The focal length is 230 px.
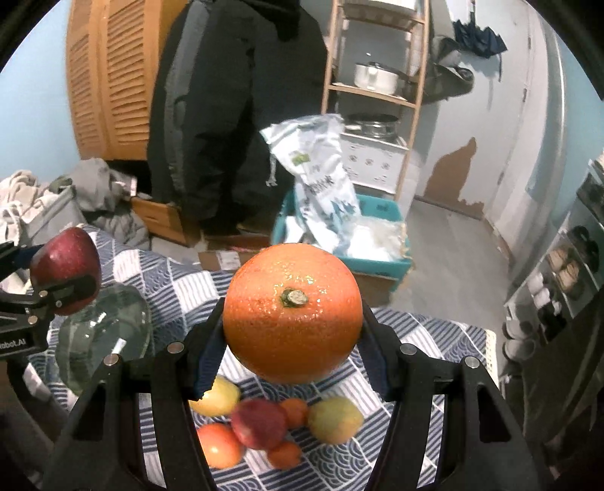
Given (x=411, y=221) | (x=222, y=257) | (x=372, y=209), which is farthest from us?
(x=411, y=221)

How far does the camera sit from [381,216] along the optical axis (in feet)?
2.360

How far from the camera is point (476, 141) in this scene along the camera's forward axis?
107.5 cm

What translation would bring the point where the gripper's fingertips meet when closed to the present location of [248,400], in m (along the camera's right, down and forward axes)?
(-0.057, 0.163, 0.116)

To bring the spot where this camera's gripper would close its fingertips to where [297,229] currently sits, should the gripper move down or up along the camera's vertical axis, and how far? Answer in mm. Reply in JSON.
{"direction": "up", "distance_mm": 78}

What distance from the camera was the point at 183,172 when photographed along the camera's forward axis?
0.587m

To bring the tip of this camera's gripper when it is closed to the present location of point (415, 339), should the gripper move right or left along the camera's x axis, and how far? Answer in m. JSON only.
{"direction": "right", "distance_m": 0.217}

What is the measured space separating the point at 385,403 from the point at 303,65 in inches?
33.58

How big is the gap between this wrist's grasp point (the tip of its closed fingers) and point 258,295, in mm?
49

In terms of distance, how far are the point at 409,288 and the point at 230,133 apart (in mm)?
922

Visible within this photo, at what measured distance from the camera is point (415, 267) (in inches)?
40.64

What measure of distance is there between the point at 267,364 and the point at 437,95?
0.872m

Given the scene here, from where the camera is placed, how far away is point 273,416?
224mm

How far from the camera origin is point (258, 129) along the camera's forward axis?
547 mm

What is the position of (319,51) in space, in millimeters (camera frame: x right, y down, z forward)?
(98, -693, 623)

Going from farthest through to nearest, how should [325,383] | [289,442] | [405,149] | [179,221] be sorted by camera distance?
[179,221], [405,149], [325,383], [289,442]

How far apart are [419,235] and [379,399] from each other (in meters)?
1.144

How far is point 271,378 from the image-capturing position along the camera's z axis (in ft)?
0.277

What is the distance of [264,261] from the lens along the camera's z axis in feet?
0.317

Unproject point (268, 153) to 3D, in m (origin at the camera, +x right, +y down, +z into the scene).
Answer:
(-0.060, -0.236, 0.575)

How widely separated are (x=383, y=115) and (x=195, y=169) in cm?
69.2

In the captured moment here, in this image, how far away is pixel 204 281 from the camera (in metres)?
0.411

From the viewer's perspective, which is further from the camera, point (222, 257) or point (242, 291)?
point (222, 257)

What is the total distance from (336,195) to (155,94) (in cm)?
63.3

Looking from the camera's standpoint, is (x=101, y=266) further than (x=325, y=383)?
Yes

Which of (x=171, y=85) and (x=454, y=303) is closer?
(x=171, y=85)

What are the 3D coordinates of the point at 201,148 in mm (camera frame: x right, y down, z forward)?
(-228, -239, 521)
